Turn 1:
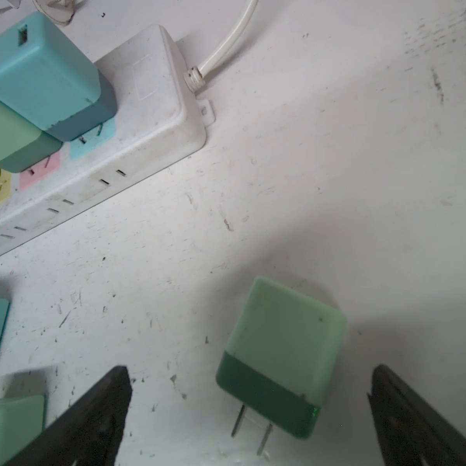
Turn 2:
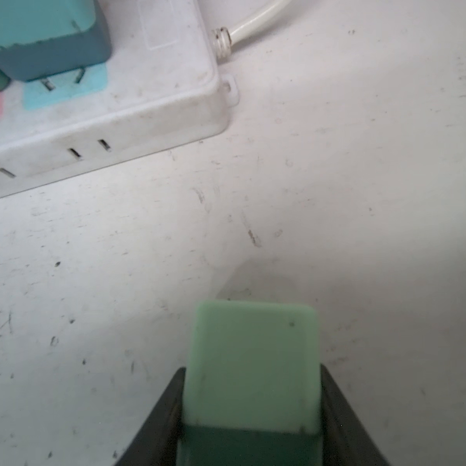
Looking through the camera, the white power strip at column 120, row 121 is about 10.4 cm away.
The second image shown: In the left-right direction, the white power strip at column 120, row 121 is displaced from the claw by 5.0 cm left.
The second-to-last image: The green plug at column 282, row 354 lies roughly 1.5 cm from the fingertips.
